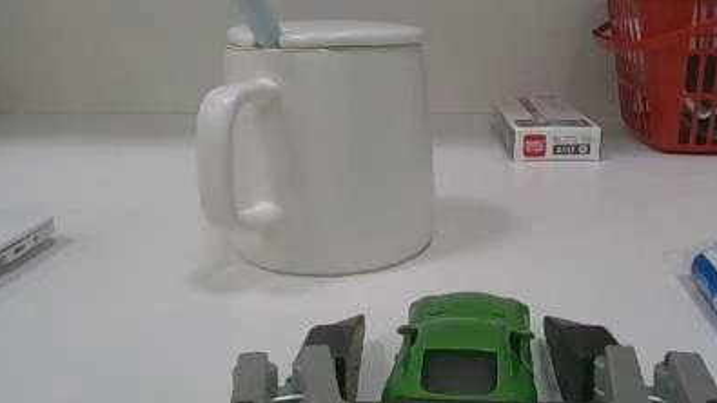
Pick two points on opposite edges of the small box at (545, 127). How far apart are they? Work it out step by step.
Actual size ~ 6.0 cm
Edges: (507, 129), (600, 126)
Apparent size = sqrt((600 - 507)**2 + (129 - 126)**2) = 93 px
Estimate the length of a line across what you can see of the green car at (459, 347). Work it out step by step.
Actual size ~ 3.5 cm
Edges: (400, 347), (529, 348)
Apparent size = sqrt((529 - 400)**2 + (348 - 347)**2) = 129 px
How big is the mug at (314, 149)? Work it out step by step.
Actual size ~ 9.8 cm
Edges: (314, 22), (314, 273)
Apparent size = 273 - 22 = 251 px
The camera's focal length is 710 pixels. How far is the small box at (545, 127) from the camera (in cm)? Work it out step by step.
Depth = focal length * actual size / apparent size = 710 * 6.0 / 93 = 45.8 cm
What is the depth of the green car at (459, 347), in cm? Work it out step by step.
Depth = focal length * actual size / apparent size = 710 * 3.5 / 129 = 19.3 cm
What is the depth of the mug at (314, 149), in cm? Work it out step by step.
Depth = focal length * actual size / apparent size = 710 * 9.8 / 251 = 27.7 cm
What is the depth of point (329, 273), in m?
0.28
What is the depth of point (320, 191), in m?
0.27
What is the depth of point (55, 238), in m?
0.33
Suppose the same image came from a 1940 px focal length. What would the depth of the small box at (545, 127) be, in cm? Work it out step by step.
Depth = focal length * actual size / apparent size = 1940 * 6.0 / 93 = 125.2 cm
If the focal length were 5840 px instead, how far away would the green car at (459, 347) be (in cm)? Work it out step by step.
Depth = focal length * actual size / apparent size = 5840 * 3.5 / 129 = 158.4 cm
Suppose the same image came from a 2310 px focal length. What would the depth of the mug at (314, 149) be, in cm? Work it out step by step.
Depth = focal length * actual size / apparent size = 2310 * 9.8 / 251 = 90.2 cm
